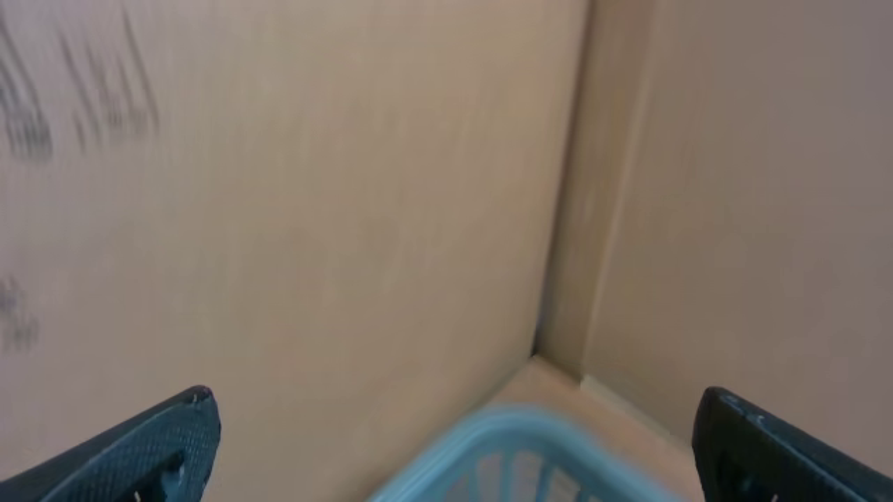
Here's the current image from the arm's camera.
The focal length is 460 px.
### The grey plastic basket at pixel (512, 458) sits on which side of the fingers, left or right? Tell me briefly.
Confirmed: right.

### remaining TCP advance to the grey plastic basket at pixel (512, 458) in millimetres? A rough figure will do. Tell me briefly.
The grey plastic basket at pixel (512, 458): 220 mm.

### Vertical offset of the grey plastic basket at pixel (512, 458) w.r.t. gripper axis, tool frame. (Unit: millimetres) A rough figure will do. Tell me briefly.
282 mm down in the tool frame.

